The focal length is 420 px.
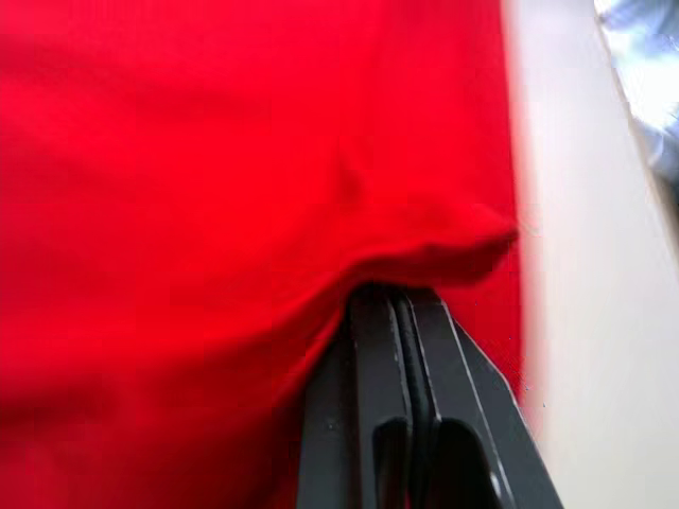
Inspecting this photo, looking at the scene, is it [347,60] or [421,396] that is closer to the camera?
[421,396]

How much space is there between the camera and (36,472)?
0.085m

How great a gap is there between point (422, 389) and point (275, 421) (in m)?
0.025

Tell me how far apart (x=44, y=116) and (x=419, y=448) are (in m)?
0.140

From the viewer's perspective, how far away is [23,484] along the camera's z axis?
8.4cm

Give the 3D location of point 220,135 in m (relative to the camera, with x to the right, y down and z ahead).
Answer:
(-0.038, -0.038, 0.132)

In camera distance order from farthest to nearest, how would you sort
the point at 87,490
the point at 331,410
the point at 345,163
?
1. the point at 345,163
2. the point at 87,490
3. the point at 331,410

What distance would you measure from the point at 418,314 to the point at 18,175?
11.8 cm

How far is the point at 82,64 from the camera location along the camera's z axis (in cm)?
13.4

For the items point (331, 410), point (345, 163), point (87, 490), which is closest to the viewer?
point (331, 410)

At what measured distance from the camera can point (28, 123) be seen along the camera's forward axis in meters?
0.123

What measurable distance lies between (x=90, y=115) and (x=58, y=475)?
101 mm

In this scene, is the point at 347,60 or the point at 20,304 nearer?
the point at 20,304

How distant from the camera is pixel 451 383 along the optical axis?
0.060m

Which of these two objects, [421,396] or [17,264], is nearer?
[421,396]

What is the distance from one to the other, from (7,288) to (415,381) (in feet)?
0.343

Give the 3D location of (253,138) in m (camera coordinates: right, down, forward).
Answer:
(-0.028, -0.037, 0.133)

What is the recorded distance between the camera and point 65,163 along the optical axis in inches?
4.72

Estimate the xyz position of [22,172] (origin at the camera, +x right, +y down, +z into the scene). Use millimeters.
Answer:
(-90, -23, 117)

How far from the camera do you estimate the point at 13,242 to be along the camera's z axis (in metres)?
0.108

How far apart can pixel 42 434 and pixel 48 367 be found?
0.014m

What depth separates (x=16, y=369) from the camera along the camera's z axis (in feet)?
0.301

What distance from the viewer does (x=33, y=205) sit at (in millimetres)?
113
